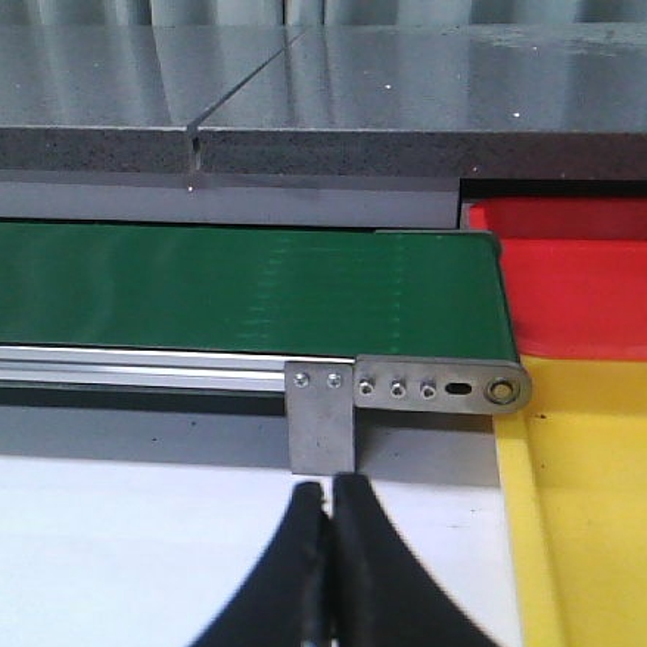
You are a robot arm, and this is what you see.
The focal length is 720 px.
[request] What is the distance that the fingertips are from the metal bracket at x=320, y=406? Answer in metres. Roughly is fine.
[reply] 0.23 metres
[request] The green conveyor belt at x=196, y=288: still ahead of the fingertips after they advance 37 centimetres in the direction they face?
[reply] no
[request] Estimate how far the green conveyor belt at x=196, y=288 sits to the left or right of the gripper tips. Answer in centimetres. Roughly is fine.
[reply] 8 centimetres left
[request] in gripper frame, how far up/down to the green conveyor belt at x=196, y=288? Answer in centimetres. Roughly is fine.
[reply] 5 centimetres down
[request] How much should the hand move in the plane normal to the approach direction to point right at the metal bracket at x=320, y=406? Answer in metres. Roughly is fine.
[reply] 0.01 metres left, then 0.08 metres down
